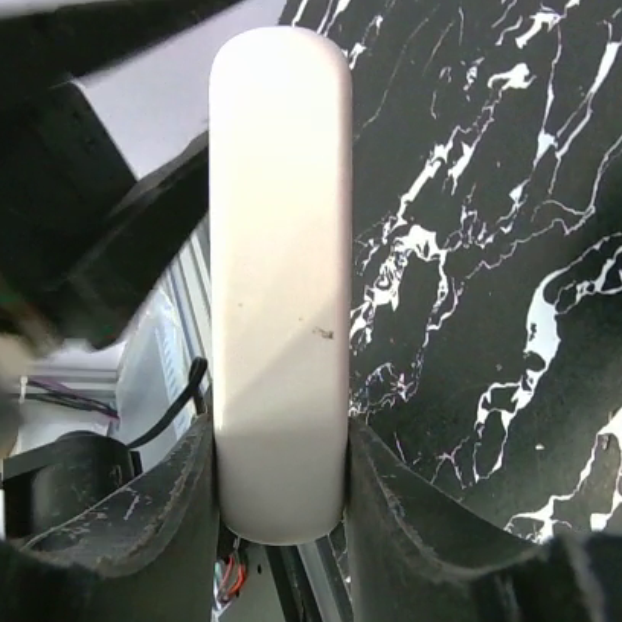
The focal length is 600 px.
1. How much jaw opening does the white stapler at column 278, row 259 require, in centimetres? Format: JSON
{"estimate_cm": 2.7}
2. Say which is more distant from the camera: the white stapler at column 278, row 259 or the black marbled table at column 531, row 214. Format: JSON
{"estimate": "black marbled table"}
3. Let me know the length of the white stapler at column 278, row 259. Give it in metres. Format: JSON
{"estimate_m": 0.101}
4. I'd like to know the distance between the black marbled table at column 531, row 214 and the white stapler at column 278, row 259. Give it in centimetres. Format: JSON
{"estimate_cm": 15.5}
